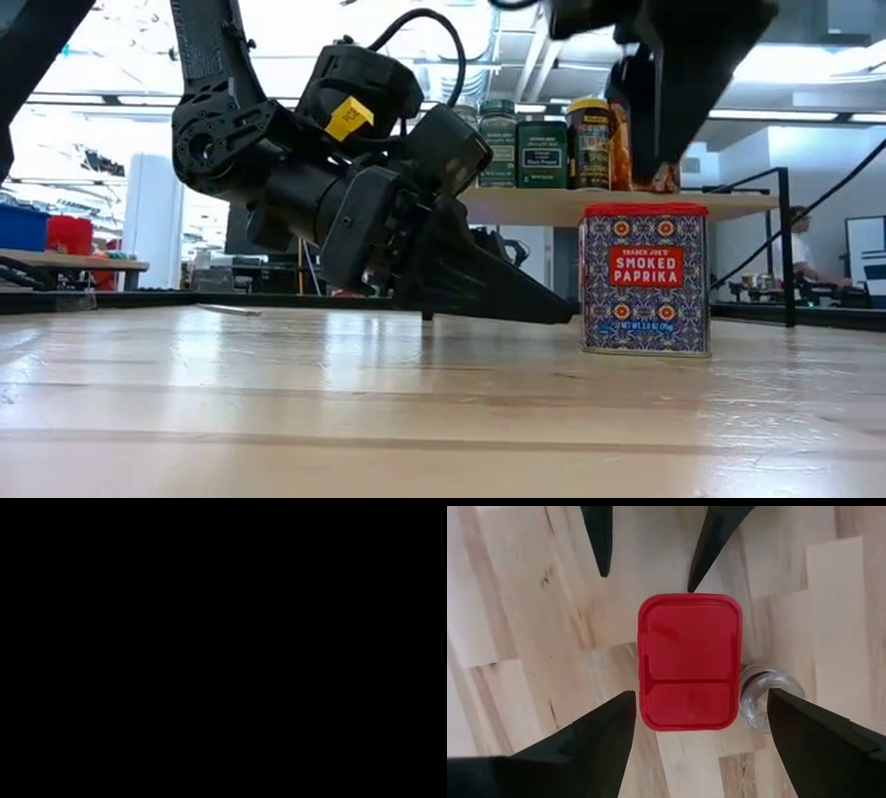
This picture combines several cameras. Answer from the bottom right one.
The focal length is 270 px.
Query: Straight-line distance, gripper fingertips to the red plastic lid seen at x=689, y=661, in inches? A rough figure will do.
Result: About 1 inch
